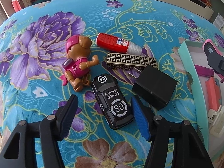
Input: Looking at the picture, what's the actual width of the black toy car near (x=112, y=100)? Use cm. Leave out the unit.
Output: 3.1
Input: How far away from the viewer does the black toy car near (x=112, y=100) sit? Use cm. Leave out the unit.
Output: 11.5
